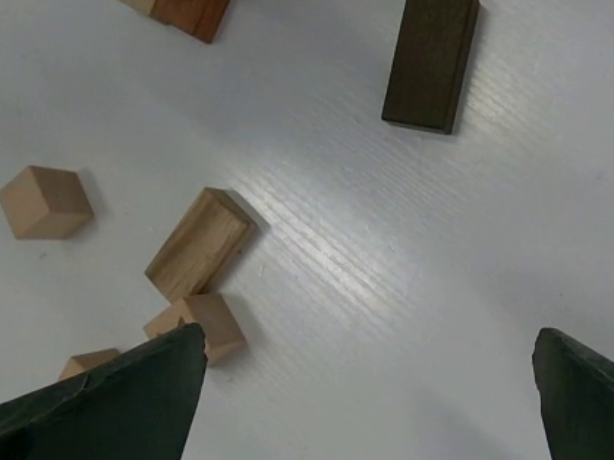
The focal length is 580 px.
Operator: From the camera's angle, does the tan block at pixel [46, 205] head right if it's pushed at the dark brown bar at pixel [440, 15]?
[A] no
[B] yes
Robot: B
Operator: If the tan block at pixel [46, 205] were moved halfway toward the dark brown bar, would it then be right of the dark brown bar in the camera's view?
[A] no
[B] yes
Robot: A
Operator: Ranked by vertical place in the image, with rank 1 nearest the top edge, which of the tan block at pixel [46, 205] or the dark brown bar has the lower-numbered rank?
[A] the dark brown bar
[B] the tan block
Robot: A
